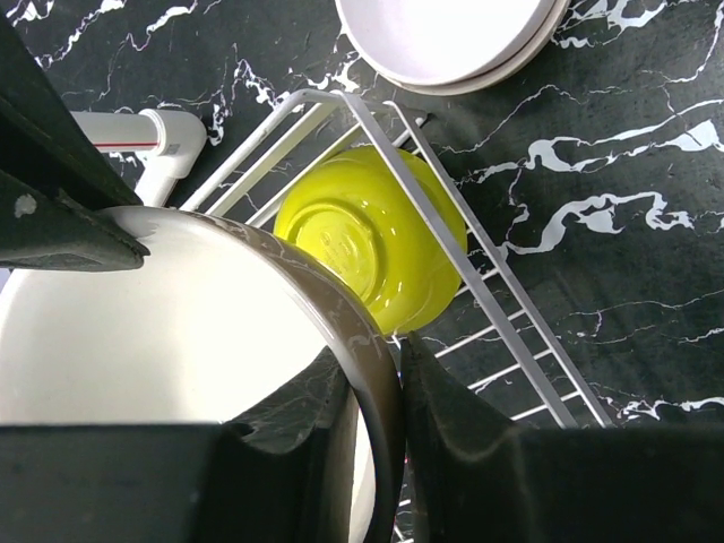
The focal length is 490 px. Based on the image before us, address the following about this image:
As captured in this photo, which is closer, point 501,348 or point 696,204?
point 696,204

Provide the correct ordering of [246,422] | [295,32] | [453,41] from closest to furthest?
[246,422]
[453,41]
[295,32]

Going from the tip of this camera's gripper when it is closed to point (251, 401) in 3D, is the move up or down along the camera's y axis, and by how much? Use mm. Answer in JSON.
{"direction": "down", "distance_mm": 23}

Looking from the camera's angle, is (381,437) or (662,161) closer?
(381,437)

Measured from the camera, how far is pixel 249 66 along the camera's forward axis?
1.188ft

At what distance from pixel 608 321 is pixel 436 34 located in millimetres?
187

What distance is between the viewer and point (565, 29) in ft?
0.850

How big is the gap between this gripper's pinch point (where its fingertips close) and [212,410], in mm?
62

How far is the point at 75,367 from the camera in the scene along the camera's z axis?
0.474 ft

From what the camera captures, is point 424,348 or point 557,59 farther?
point 557,59

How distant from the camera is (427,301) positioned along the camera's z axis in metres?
0.254

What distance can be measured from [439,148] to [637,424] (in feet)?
0.682

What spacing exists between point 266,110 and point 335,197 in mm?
155

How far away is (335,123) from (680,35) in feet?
0.674

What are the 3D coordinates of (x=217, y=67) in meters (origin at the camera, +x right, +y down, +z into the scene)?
(-0.109, -0.154, 0.376)

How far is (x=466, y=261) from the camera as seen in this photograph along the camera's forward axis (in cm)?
20.7

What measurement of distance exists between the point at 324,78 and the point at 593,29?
0.170 meters

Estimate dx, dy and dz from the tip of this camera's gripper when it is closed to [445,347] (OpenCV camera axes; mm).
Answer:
(52, 34, 186)

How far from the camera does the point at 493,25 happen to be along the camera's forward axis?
0.710 ft

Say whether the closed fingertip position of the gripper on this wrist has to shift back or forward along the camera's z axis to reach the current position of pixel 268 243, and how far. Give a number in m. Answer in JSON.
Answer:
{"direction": "back", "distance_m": 0.035}

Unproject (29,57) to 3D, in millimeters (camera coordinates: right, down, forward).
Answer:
(-56, -36, 86)

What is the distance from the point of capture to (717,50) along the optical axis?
0.229 meters

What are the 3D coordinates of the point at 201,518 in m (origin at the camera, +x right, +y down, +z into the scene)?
(-0.010, 0.016, 0.031)

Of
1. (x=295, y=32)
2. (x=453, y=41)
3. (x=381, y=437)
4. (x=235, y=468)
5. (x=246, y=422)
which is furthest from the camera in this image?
(x=295, y=32)

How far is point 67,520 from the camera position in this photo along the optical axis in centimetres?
3.0

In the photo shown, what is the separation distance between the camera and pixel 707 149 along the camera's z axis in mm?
239

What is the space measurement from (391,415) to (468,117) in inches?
9.17
